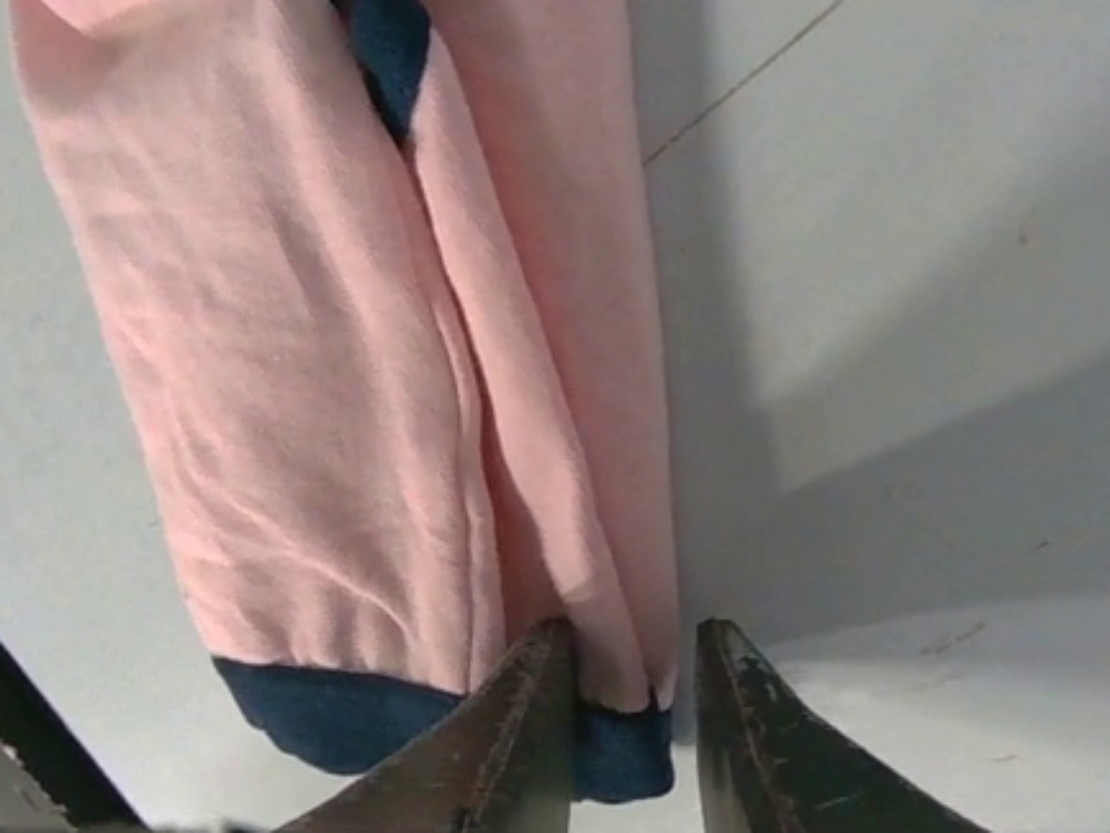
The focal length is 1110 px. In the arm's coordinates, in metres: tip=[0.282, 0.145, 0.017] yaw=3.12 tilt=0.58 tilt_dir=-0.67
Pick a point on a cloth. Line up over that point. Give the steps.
Cloth: at (322, 75)
Spot straight below the gripper: (634, 638)
Error right in the image ≈ -0.033 m
Error up in the image ≈ 0.070 m
Image right, in the arm's axes = (cos(yaw), sin(yaw)) = (cos(3.12), sin(3.12)) = (-1.000, 0.022)
Image up, in the arm's axes = (-sin(yaw), cos(yaw)) = (-0.022, -1.000)
Move = error right * image right + error up * image up = -0.033 * (-1.000, 0.022) + 0.070 * (-0.022, -1.000) = (0.031, -0.071) m
New position = tip + move = (0.282, 0.145) + (0.031, -0.071) = (0.313, 0.074) m
Length of the move = sqrt(0.031^2 + (-0.071)^2) = 0.077 m
Lined up already (within 0.02 m)? 0.077 >= 0.02, so no
